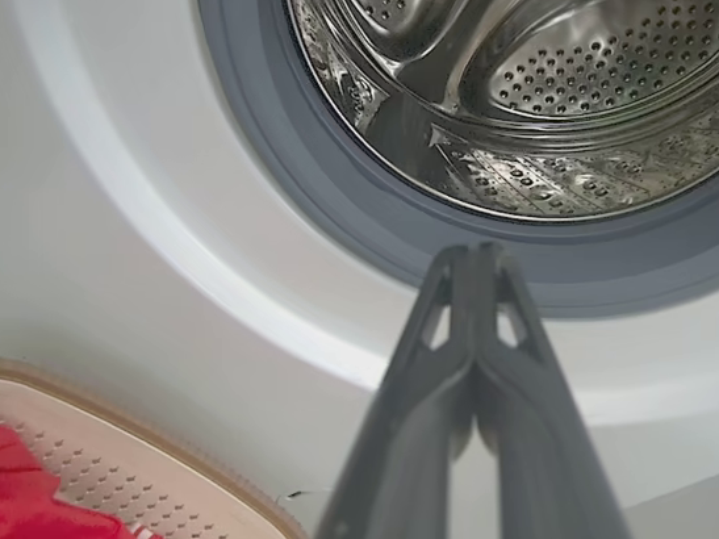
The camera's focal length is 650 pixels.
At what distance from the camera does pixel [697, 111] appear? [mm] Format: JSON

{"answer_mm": 636}

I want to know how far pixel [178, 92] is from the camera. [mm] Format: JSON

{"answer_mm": 359}

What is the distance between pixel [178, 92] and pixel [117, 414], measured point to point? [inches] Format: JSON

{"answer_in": 8.1}

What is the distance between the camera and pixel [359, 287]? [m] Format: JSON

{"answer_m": 0.417}

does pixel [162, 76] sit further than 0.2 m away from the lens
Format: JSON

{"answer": true}

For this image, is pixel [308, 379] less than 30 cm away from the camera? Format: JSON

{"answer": false}

